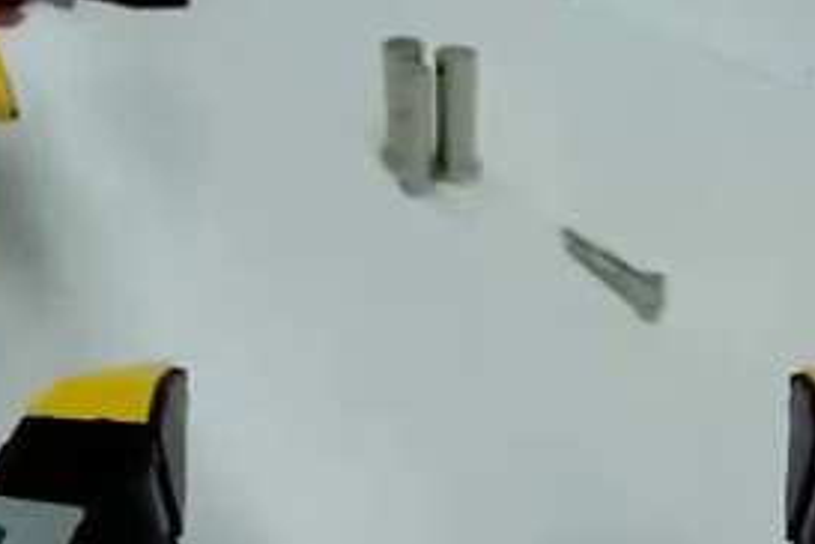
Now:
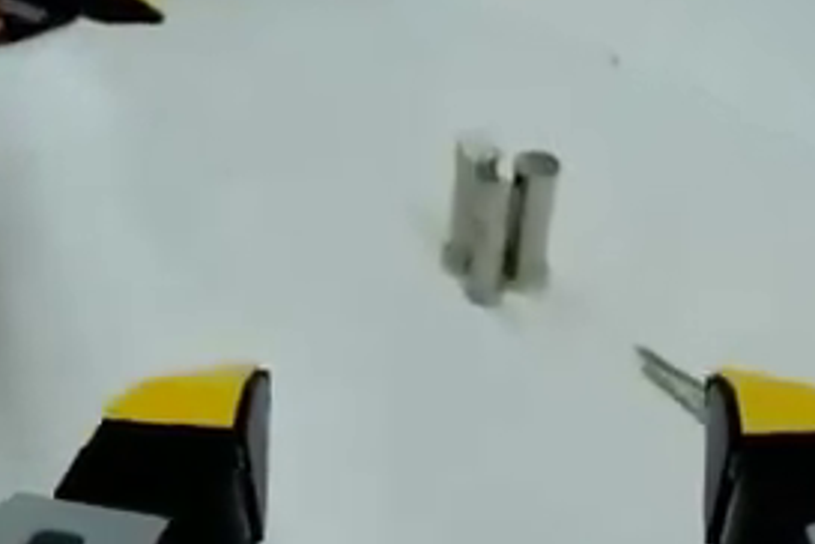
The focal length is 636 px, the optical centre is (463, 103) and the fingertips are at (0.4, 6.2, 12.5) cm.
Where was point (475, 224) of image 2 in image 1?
[406, 118]
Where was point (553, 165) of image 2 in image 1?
[473, 52]
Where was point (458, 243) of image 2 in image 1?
[393, 141]
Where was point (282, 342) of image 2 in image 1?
[239, 273]
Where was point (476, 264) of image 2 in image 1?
[409, 157]
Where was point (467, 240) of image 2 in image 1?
[400, 136]
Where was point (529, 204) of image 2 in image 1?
[452, 92]
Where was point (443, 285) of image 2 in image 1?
[385, 184]
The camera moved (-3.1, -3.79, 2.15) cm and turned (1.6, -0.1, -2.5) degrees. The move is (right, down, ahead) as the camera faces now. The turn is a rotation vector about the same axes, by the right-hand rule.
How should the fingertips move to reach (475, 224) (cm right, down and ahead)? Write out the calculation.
Same point in image 1: (406, 118)
Lens distortion: small
With the camera's turn undone = (406, 118) rotated by (-1.6, 0.1, 2.5) degrees = (406, 133)
Parallax in y = 133 - 224 = -91 px
Pixels from centre = 133 - 103 = 30 px
Depth = (focal length * move down - pixels from centre * move ahead) / parallax = (636 * (-3.79) - 30 * 2.15) / (-91) = (-2410.44 - 64.5) / (-91) = -2474.94 / (-91) = 27.2 cm
Right of the camera = (x - centre x) * depth / focal length = (475 - 463) * 27.2 / 636 = 0.5 cm
Down from the camera = (y - centre y) * depth / focal length = (224 - 103) * 27.2 / 636 = 5.2 cm
From the fingertips = (right, down, depth) - fingertips = (0.5, 5.2, 27.2) - (0.4, 6.2, 12.5) = (0.1, -1.0, 14.7) cm
Between the fingers? no
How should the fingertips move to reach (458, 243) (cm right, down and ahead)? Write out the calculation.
Same point in image 1: (393, 141)
Lens distortion: small
With the camera's turn undone = (393, 141) rotated by (-1.6, 0.1, 2.5) degrees = (392, 156)
Parallax in y = 156 - 243 = -87 px
Pixels from centre = 156 - 103 = 53 px
Depth = (focal length * move down - pixels from centre * move ahead) / parallax = (636 * (-3.79) - 53 * 2.15) / (-87) = (-2410.44 - 113.95) / (-87) = -2524.39 / (-87) = 29.0 cm
Right of the camera = (x - centre x) * depth / focal length = (458 - 463) * 29.0 / 636 = -0.2 cm
Down from the camera = (y - centre y) * depth / focal length = (243 - 103) * 29.0 / 636 = 6.4 cm
From the fingertips = (right, down, depth) - fingertips = (-0.2, 6.4, 29.0) - (0.4, 6.2, 12.5) = (-0.6, 0.2, 16.5) cm
Between the fingers? no
